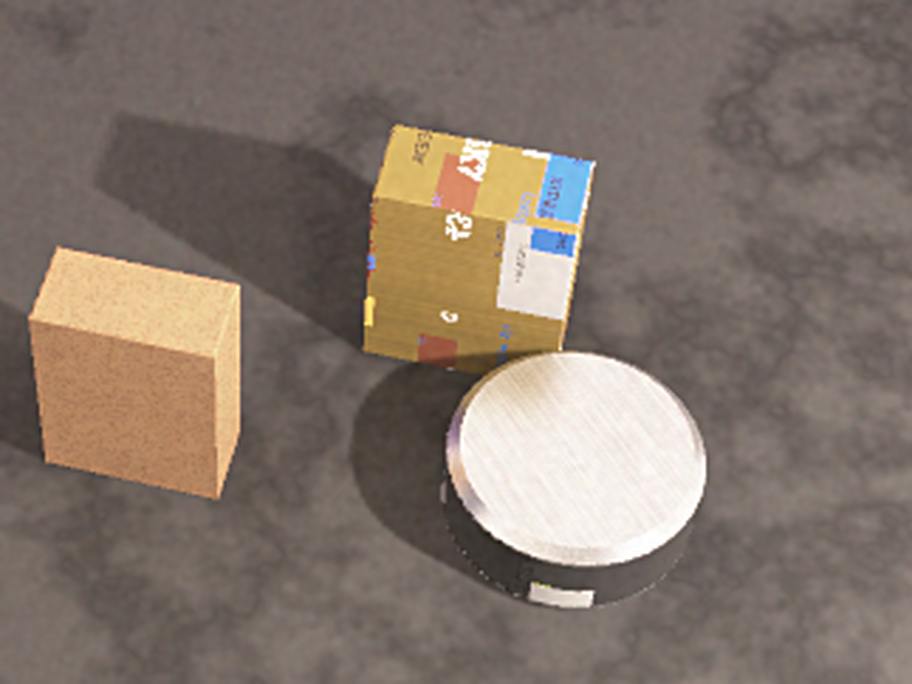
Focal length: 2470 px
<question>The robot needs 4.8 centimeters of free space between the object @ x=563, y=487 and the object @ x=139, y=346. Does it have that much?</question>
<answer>yes</answer>
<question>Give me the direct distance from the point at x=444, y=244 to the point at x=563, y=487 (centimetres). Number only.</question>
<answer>8.9</answer>
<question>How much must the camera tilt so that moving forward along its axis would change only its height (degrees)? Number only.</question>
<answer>37</answer>
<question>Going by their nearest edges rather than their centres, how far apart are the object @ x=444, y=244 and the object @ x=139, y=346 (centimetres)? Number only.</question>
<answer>5.5</answer>
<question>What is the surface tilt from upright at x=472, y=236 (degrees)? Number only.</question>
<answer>0</answer>
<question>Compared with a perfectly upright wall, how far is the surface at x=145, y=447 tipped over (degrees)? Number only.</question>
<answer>0</answer>
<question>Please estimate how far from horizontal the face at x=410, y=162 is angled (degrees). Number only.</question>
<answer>0</answer>
